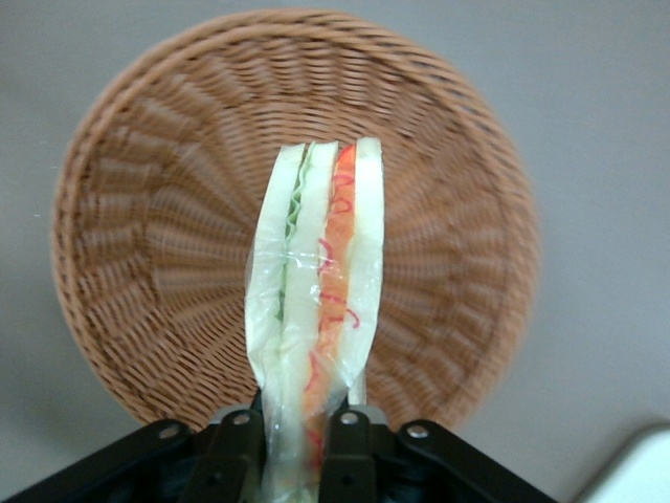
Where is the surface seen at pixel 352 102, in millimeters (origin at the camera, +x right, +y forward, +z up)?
(9, 257, 98)

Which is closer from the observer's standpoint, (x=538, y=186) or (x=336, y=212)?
(x=336, y=212)

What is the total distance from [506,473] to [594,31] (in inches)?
11.38

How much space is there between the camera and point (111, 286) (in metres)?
0.273

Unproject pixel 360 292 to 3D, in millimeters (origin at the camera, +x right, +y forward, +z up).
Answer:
(8, 143, -13)

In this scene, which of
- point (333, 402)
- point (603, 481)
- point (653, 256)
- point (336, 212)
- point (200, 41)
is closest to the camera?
point (333, 402)

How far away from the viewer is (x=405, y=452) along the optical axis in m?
0.106

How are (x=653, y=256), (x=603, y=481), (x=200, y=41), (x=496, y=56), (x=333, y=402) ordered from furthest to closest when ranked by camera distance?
(x=603, y=481)
(x=653, y=256)
(x=496, y=56)
(x=200, y=41)
(x=333, y=402)

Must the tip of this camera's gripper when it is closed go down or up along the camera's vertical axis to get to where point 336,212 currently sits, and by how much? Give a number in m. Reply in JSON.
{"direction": "up", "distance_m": 0.070}

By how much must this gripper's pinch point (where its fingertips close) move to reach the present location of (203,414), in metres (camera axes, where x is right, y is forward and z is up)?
(-0.084, 0.126, -0.060)

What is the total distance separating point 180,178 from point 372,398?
208 millimetres

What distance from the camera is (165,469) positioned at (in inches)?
4.06

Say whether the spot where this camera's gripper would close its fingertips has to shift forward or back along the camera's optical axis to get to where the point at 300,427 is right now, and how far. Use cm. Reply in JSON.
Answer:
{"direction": "back", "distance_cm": 3.9}

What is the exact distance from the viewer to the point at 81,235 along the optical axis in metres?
0.251

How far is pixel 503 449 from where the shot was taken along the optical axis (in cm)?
33.7

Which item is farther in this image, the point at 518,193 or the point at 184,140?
the point at 184,140

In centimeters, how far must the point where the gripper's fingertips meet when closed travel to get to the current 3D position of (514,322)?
14.6

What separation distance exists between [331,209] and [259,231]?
0.095 feet

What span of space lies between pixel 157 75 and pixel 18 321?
23.2 centimetres

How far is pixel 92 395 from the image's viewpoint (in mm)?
331

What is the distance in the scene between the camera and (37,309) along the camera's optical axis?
31.3 centimetres

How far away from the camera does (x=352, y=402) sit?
0.430ft

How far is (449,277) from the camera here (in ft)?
0.931

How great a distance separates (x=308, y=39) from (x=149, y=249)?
17.8cm

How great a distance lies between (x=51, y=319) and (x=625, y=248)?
439 millimetres

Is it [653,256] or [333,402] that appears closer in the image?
[333,402]

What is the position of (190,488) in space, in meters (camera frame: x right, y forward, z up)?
(-0.031, 0.083, -0.048)
